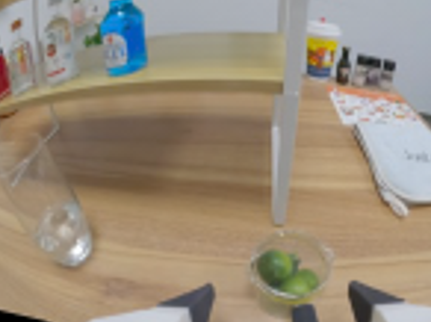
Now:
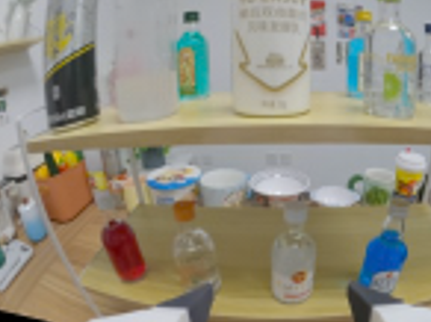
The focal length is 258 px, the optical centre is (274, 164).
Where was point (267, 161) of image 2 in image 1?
hidden
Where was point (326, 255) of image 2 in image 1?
hidden
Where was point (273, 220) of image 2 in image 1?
hidden
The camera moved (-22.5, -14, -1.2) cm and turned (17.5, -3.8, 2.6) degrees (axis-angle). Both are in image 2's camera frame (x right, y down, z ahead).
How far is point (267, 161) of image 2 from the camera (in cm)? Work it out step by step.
Same point in image 1: hidden, so can't triangulate
Depth ≈ 211.6 cm
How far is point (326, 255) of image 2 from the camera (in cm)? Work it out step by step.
Same point in image 1: hidden, so can't triangulate
Depth ≈ 27.9 cm
